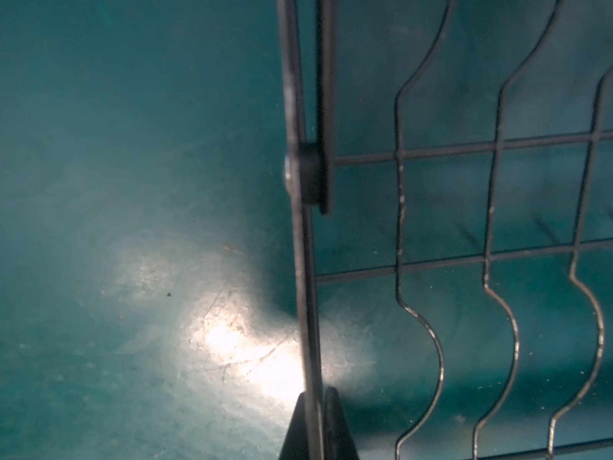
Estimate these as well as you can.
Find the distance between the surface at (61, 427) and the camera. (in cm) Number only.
11.7

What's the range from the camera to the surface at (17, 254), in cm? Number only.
10.6

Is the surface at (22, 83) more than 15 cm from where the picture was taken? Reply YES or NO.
NO

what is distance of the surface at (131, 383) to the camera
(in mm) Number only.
116

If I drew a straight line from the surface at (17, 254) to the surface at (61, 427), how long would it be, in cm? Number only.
7.7

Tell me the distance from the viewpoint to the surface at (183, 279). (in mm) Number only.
111

